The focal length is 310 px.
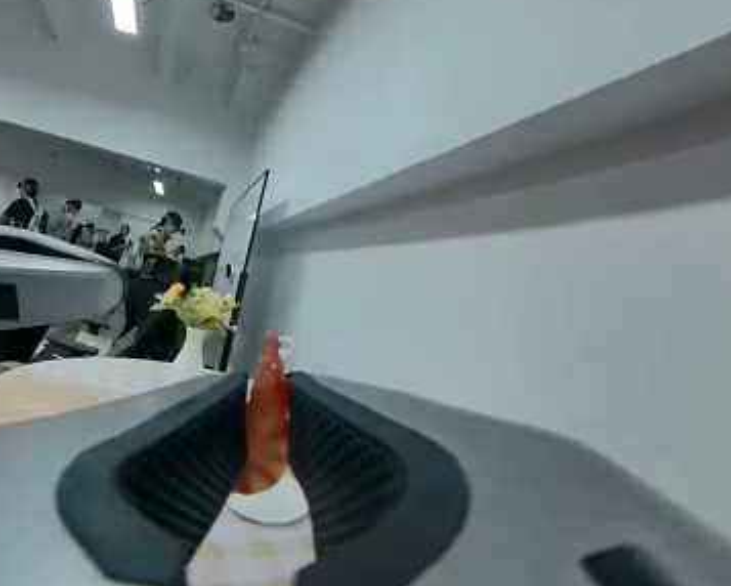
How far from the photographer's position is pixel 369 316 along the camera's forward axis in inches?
43.51

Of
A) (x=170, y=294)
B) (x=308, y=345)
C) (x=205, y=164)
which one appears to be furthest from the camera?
(x=205, y=164)

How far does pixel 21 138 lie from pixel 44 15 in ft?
6.715

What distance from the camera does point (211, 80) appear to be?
8.255 feet

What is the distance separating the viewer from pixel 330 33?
1.466 meters

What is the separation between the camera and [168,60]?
2078 mm

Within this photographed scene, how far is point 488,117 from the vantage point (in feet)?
1.933

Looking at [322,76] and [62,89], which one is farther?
[62,89]

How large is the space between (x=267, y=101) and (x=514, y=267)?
9.908 feet

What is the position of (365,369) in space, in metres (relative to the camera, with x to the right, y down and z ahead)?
(0.005, 0.257, 1.075)

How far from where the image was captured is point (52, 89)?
1653 mm

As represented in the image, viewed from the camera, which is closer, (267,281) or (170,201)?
(267,281)

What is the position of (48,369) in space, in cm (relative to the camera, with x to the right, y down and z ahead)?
(-77.5, 25.1, 53.4)

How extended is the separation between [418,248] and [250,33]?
215.3 centimetres

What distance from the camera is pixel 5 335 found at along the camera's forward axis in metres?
0.093

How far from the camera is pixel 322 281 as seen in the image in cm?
143.1

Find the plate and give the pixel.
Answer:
[267, 503]

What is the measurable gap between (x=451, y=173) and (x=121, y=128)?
328.5cm

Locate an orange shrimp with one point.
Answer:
(267, 421)
